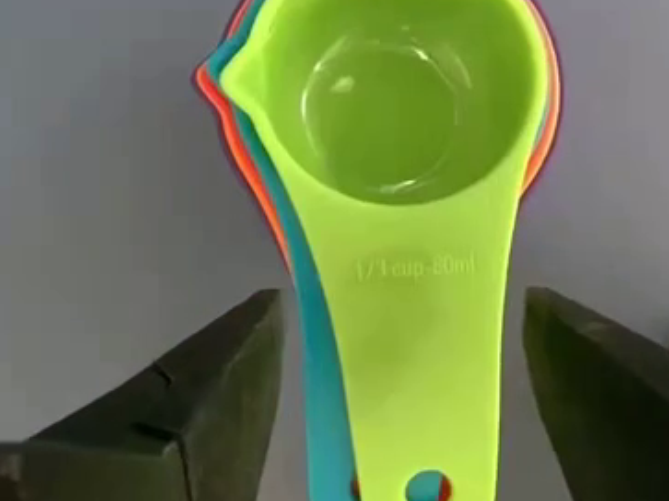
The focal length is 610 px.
Give the pixel coordinates of the green cup. If it isn't there, say null.

(410, 94)

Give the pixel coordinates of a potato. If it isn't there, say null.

null

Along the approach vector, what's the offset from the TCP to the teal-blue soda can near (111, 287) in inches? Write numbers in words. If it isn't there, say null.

null

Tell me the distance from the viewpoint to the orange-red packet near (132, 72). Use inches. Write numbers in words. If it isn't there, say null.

null

